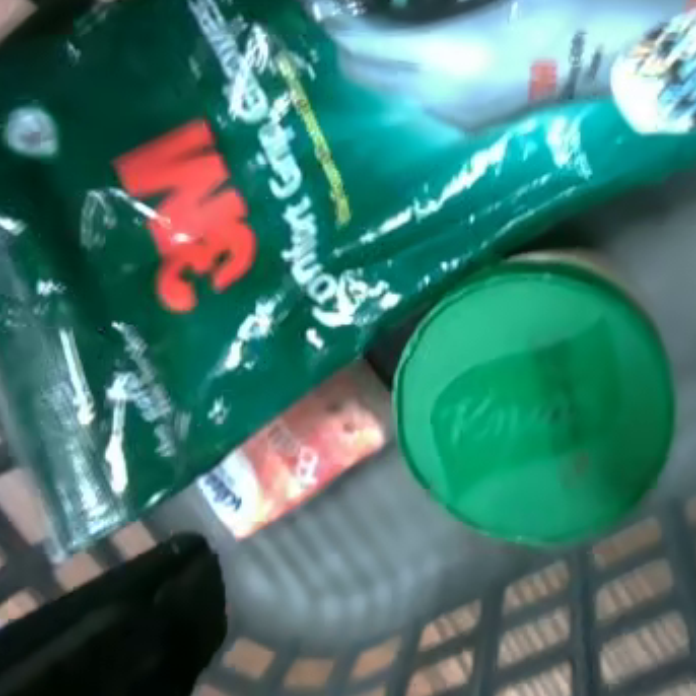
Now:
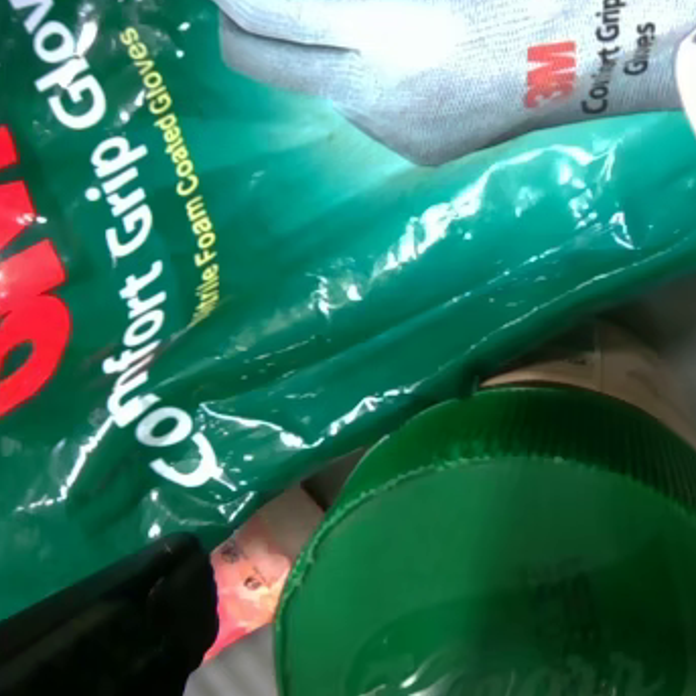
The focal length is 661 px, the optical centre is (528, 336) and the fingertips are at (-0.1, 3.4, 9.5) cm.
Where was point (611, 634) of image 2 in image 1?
[578, 383]
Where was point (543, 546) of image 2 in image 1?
[540, 325]
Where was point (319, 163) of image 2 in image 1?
[405, 134]
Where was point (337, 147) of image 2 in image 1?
[416, 124]
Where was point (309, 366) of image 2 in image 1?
[407, 248]
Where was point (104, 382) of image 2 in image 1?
[284, 263]
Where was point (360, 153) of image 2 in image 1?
[430, 128]
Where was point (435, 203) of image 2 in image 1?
[476, 154]
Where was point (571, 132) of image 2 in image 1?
[552, 112]
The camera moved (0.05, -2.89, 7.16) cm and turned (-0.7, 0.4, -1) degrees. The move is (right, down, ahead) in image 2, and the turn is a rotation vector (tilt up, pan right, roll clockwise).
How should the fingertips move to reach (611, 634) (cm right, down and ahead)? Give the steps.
Same point in image 1: (578, 383)
Lens distortion: small
Corrected for the turn = (578, 383) rotated by (0.7, -0.4, 1) degrees = (573, 376)
Shift in y = 376 - 634 = -258 px
Pixels from centre = 376 - 336 = 40 px
Depth = (focal length * move down - pixels from centre * move ahead) / shift = (661 * (-2.89) - 40 * 7.16) / (-258) = (-1910.29 - 286.4) / (-258) = -2196.69 / (-258) = 8.5 cm
Right of the camera = (x - centre x) * depth / focal length = (611 - 528) * 8.5 / 661 = 1.1 cm
Down from the camera = (y - centre y) * depth / focal length = (634 - 336) * 8.5 / 661 = 3.8 cm
From the fingertips = (right, down, depth) - fingertips = (1.1, 3.8, 8.5) - (-0.1, 3.4, 9.5) = (1.2, 0.4, -1.0) cm
Would the fingertips close on that exact spot? yes
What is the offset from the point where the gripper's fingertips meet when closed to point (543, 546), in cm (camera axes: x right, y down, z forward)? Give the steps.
Same point in image 1: (540, 325)
Lens distortion: small
Corrected for the turn = (540, 325) rotated by (0.7, -0.4, 1) degrees = (536, 317)
Shift in y = 317 - 546 = -229 px
Pixels from centre = 317 - 336 = -19 px
Depth = (focal length * move down - pixels from centre * move ahead) / shift = (661 * (-2.89) - (-19) * 7.16) / (-229) = (-1910.29 - (-136.04)) / (-229) = -1774.25 / (-229) = 7.7 cm
Right of the camera = (x - centre x) * depth / focal length = (543 - 528) * 7.7 / 661 = 0.2 cm
Down from the camera = (y - centre y) * depth / focal length = (546 - 336) * 7.7 / 661 = 2.4 cm
From the fingertips = (right, down, depth) - fingertips = (0.2, 2.4, 7.7) - (-0.1, 3.4, 9.5) = (0.3, -1.0, -1.8) cm
Would the fingertips close on that exact spot? maybe
